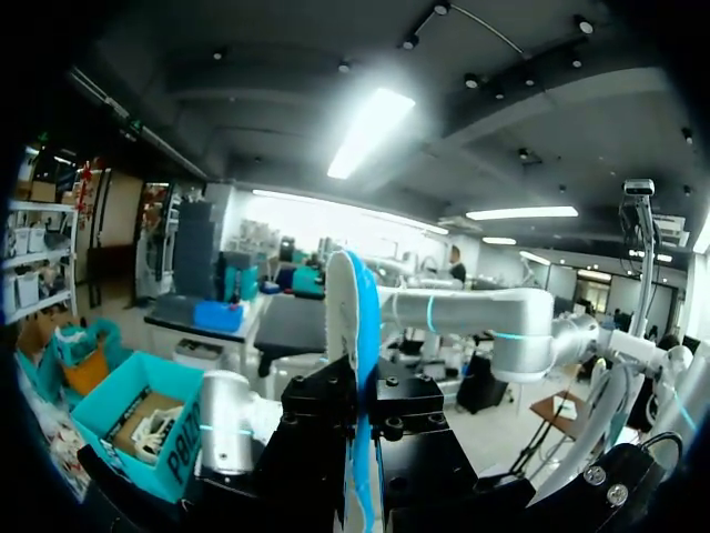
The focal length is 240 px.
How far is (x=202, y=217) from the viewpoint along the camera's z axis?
1.385 meters

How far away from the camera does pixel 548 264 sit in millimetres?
4480

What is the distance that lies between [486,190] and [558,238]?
2.521m

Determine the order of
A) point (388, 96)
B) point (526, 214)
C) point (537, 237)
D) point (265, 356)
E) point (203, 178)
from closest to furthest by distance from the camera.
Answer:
1. point (265, 356)
2. point (388, 96)
3. point (526, 214)
4. point (203, 178)
5. point (537, 237)

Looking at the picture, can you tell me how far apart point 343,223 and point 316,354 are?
4020mm

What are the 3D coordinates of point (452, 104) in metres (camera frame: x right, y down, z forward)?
(0.947, -1.755, 1.855)

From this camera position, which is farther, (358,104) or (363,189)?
(363,189)

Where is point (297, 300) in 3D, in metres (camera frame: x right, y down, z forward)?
(-0.650, 0.280, 2.331)

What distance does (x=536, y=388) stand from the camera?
2199 millimetres

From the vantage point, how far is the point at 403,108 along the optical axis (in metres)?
1.442

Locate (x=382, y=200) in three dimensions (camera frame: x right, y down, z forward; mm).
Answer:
(446, -1558, 4874)

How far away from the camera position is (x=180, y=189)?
3232mm

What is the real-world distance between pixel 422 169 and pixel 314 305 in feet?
9.196

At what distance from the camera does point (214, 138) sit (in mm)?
3361

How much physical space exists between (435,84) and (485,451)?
127.17 inches

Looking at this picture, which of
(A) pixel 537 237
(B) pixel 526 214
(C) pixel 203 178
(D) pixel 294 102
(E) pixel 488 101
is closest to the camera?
(E) pixel 488 101

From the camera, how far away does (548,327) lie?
13.19 inches

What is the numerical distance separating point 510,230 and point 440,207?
1.846 m

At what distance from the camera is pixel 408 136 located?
8.450 feet

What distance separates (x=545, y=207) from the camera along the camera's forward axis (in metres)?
2.543

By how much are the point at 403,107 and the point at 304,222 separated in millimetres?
3745

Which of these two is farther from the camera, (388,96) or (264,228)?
(264,228)

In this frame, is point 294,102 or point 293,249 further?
point 293,249
